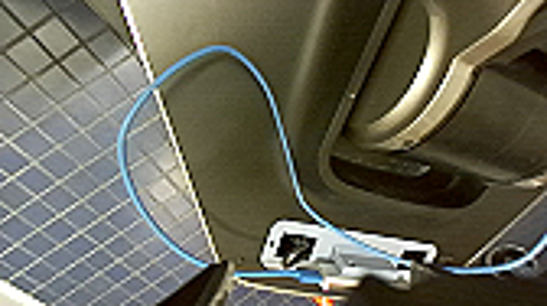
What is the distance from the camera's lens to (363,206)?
299 mm

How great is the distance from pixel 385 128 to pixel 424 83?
0.125 ft

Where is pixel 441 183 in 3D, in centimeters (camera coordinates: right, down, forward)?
(20.4, 2.7, 34.4)

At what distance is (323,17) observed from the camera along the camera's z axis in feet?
0.746

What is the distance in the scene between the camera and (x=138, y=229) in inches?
25.32

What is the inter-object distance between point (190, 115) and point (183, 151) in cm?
3.0

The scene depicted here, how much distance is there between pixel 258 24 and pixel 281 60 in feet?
0.104

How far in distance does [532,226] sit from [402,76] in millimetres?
1124

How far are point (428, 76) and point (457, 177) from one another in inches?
8.37

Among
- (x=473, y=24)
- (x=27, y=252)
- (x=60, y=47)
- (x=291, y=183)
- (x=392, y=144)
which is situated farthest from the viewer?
(x=27, y=252)

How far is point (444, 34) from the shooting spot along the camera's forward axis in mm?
174

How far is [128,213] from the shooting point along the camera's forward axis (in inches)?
24.42

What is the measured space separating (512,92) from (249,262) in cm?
25.0

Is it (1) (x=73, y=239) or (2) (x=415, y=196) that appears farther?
(1) (x=73, y=239)

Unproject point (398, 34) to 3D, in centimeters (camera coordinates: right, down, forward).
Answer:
(9.2, -9.1, 20.6)

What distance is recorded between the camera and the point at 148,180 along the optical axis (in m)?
0.596

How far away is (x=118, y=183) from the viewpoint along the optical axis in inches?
23.16

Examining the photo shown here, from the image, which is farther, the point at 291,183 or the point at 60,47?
the point at 60,47

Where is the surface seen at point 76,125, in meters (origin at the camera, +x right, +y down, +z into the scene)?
(-0.352, -0.066, 0.527)

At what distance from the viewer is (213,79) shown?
8.77 inches

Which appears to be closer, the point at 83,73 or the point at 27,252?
the point at 83,73

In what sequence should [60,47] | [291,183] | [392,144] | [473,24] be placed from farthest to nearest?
[60,47] → [291,183] → [392,144] → [473,24]

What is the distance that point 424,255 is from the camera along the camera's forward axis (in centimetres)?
35.2
